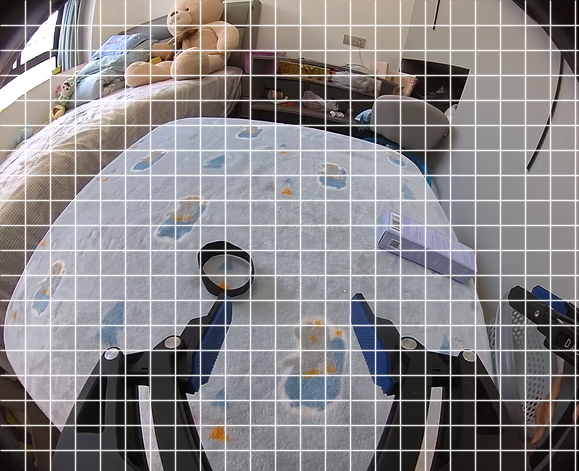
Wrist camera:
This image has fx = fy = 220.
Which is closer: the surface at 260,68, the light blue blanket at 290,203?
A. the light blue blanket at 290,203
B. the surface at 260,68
A
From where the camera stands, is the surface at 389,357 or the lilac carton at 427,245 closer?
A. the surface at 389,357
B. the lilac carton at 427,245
A
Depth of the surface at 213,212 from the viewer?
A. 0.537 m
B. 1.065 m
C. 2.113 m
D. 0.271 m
D
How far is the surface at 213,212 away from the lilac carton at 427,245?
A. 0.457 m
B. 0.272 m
B
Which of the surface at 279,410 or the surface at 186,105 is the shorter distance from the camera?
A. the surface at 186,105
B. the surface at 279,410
B
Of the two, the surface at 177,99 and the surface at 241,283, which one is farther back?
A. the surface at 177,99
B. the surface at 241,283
A
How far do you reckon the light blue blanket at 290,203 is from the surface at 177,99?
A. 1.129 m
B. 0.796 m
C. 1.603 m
B
